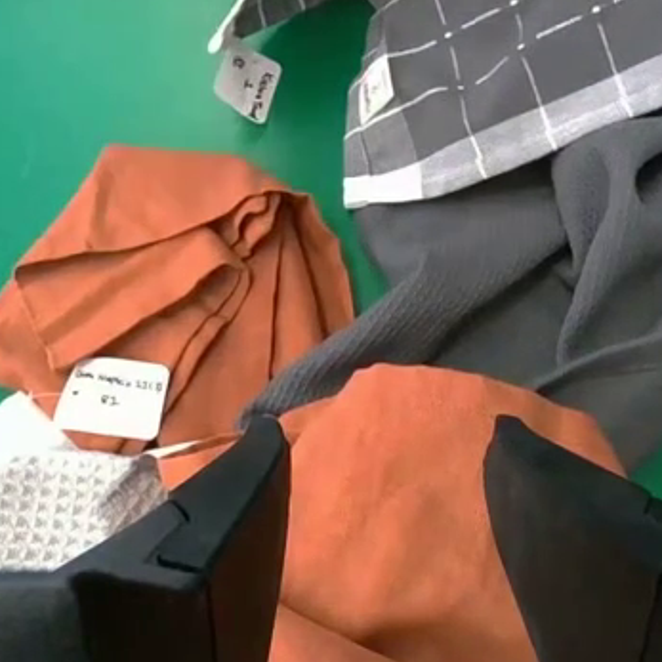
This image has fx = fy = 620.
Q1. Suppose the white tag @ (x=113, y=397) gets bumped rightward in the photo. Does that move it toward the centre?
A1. yes

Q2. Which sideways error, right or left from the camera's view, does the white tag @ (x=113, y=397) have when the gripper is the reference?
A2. left

